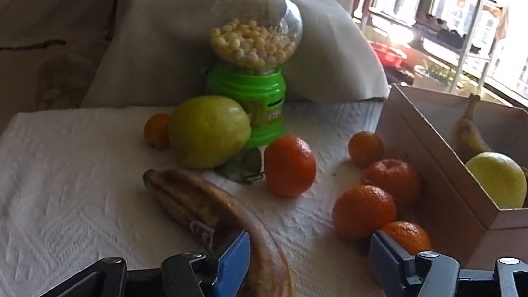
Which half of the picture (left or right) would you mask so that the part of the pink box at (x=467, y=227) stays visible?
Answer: left
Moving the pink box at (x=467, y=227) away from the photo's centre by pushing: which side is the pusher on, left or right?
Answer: left
